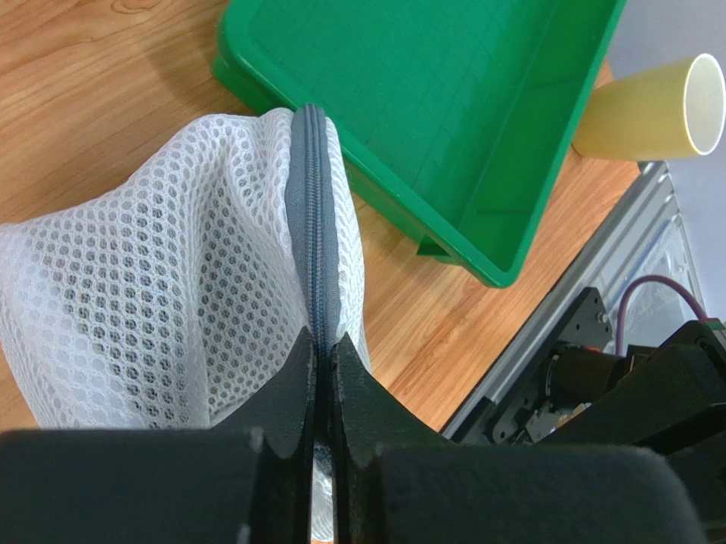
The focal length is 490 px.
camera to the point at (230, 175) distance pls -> About 16 centimeters.
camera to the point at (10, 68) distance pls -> About 21 centimeters.
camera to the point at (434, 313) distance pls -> About 39 centimeters.
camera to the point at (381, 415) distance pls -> About 8 centimeters.
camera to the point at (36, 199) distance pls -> About 22 centimeters.
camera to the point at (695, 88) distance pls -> About 44 centimeters.
